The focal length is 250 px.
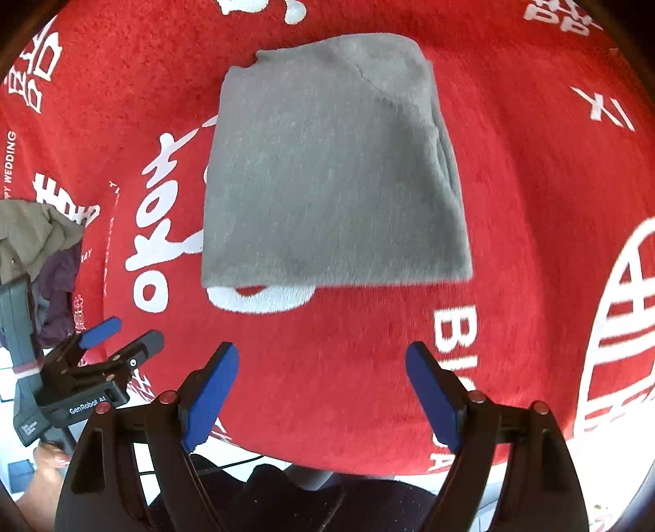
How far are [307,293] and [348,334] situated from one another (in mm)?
47

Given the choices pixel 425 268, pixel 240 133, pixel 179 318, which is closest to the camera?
pixel 425 268

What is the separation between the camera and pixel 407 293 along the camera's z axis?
186mm

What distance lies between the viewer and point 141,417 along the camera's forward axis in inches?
2.45

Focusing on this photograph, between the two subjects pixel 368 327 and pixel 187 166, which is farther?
pixel 187 166

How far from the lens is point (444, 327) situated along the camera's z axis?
0.174 metres

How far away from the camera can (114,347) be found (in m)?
0.398

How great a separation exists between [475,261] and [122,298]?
545 mm

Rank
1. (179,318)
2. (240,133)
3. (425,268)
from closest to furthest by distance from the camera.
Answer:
(425,268), (240,133), (179,318)

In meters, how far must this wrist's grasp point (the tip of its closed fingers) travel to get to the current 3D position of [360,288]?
0.079

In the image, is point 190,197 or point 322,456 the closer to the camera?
point 322,456

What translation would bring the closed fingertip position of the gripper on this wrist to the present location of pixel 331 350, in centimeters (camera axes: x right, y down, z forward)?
(0.7, 2.3, 7.3)

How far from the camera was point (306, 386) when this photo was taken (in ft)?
0.687

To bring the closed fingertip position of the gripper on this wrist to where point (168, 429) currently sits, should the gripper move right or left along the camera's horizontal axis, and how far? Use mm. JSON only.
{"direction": "left", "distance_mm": 48}

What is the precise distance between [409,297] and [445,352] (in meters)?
0.052

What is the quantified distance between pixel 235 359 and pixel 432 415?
3.48 inches

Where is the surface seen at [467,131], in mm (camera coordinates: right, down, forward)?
(132, -133, 174)

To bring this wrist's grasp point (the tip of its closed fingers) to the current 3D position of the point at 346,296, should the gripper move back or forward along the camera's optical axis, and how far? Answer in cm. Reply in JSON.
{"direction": "forward", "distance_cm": 7.1}

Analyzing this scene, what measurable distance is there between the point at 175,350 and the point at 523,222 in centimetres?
41.7

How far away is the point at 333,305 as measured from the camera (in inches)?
8.00

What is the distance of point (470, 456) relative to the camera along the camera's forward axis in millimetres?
47

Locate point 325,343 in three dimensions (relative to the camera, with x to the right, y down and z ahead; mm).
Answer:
(3, 54, 205)

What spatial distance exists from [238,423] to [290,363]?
0.118 meters

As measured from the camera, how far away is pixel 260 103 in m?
0.183

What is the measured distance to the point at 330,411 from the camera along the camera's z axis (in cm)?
20.2

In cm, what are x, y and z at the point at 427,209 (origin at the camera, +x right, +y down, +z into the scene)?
(6.0, -3.9, 13.2)

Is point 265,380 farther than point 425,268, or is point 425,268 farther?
point 265,380
